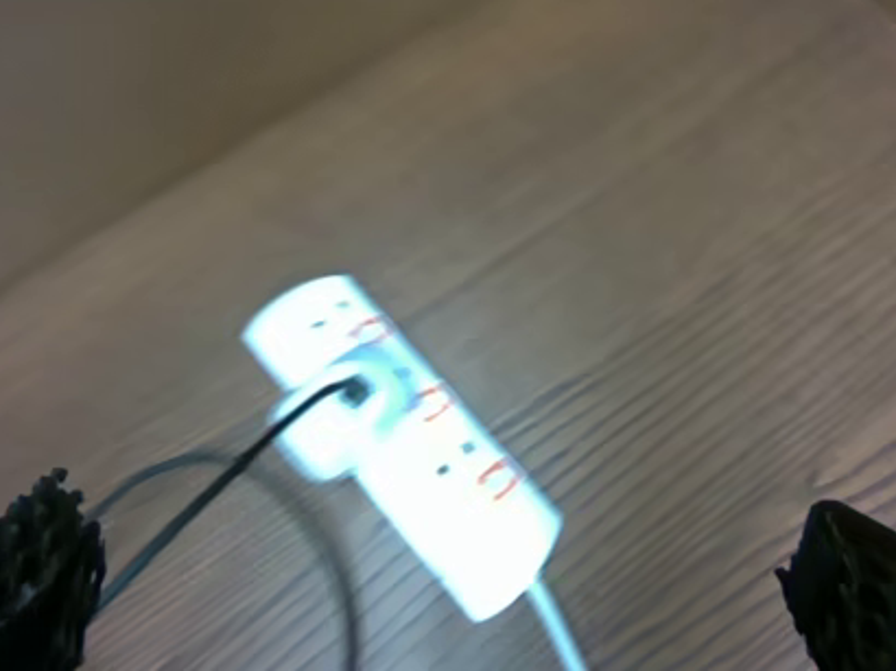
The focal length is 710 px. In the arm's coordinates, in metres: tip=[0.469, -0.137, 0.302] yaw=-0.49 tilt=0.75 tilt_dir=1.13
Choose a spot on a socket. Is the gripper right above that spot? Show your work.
Socket: at (442, 477)
Where the gripper would land: (487, 518)
Offset right in the picture ~ -0.024 m
Offset up in the picture ~ 0.021 m
Picture right, in the arm's axes = (cos(yaw), sin(yaw)) = (cos(-0.49), sin(-0.49)) = (0.882, -0.471)
Picture up, in the arm's axes = (-sin(yaw), cos(yaw)) = (0.471, 0.882)
Move = offset right * picture right + offset up * picture up = -0.024 * (0.882, -0.471) + 0.021 * (0.471, 0.882) = (-0.011, 0.030) m
New position = tip + move = (0.469, -0.137) + (-0.011, 0.030) = (0.458, -0.107) m
Length of the move = sqrt((-0.011)**2 + 0.030**2) = 0.032 m
Lined up (within 0.02 m)? 0.032 >= 0.02, so no
